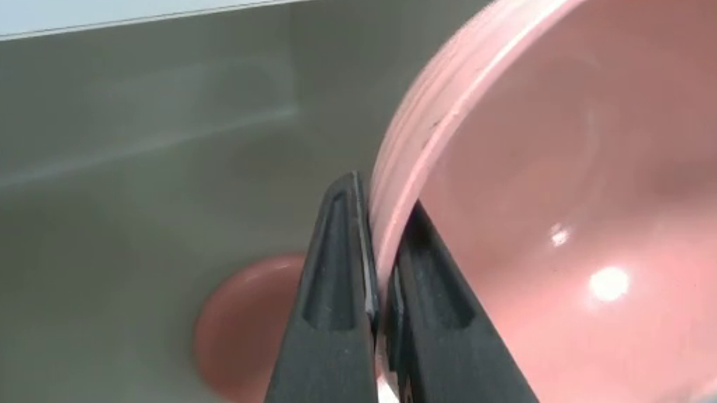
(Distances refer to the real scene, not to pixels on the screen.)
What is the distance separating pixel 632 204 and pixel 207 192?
1.519 feet

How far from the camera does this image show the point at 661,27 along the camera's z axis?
128 millimetres

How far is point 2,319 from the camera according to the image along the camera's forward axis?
37.9 cm

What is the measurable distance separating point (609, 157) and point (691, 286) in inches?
2.03

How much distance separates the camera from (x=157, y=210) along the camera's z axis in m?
0.51

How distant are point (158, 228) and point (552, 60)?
45.7 cm

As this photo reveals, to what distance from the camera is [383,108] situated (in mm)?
576

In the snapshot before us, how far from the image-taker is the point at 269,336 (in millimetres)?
386

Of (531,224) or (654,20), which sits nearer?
(654,20)

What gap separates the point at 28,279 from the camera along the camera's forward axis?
1.363ft

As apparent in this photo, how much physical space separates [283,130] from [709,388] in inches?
21.33

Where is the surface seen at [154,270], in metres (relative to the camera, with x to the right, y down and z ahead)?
(-0.208, 0.071, 0.451)

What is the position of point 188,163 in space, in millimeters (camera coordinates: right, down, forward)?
(-213, -48, 558)

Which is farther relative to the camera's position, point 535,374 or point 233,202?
point 233,202

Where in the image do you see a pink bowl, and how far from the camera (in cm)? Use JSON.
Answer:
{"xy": [577, 196], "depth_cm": 16.4}

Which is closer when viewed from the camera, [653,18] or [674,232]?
[653,18]

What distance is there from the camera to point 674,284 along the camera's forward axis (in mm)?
159

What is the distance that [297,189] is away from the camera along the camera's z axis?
22.04 inches
